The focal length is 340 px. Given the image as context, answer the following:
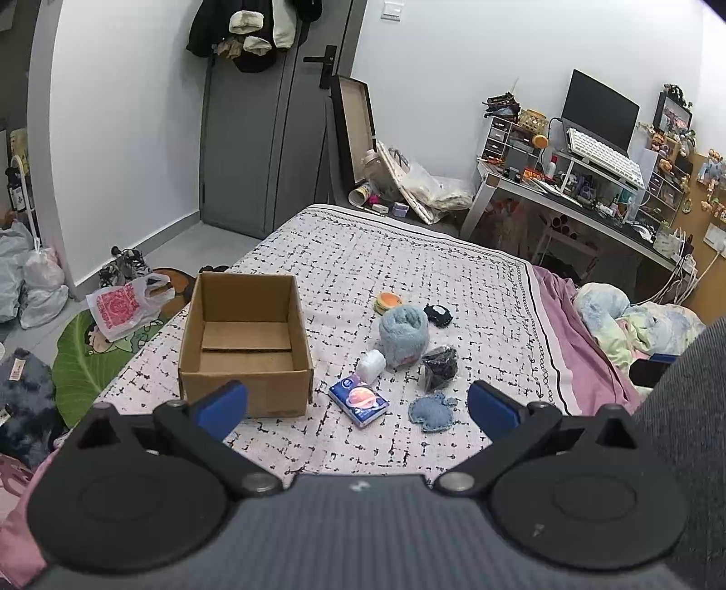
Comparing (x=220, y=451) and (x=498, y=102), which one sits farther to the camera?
(x=498, y=102)

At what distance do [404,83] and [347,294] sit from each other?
3.537ft

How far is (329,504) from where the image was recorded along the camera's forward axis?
53mm

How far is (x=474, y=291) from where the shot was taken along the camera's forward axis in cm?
76.1

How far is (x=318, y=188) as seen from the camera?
155.8cm

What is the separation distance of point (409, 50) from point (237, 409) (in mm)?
1497

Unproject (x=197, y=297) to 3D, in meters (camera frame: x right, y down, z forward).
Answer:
(-0.240, -0.008, 0.463)

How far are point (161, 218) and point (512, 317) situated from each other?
1.651m

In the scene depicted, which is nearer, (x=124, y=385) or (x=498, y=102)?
(x=124, y=385)

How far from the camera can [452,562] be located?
0.127 ft

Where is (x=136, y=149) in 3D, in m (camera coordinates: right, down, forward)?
(-0.991, -0.682, 1.151)

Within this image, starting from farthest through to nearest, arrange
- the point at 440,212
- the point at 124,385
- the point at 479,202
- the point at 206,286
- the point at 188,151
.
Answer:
the point at 188,151 → the point at 440,212 → the point at 479,202 → the point at 206,286 → the point at 124,385

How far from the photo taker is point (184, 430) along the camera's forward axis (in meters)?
0.075

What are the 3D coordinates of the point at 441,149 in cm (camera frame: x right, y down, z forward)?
(35.3, -65.7, 131.3)

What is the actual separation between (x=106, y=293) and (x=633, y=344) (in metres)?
1.701

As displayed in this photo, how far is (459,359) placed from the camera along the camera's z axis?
1.763ft

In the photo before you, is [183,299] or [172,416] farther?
[183,299]

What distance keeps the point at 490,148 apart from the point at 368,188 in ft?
1.635

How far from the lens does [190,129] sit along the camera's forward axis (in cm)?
144.3

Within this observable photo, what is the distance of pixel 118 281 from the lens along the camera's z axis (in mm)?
1145

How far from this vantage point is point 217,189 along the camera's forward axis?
1710 millimetres

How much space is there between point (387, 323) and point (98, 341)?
108.1cm

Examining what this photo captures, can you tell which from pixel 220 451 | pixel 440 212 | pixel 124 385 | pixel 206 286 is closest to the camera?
pixel 220 451
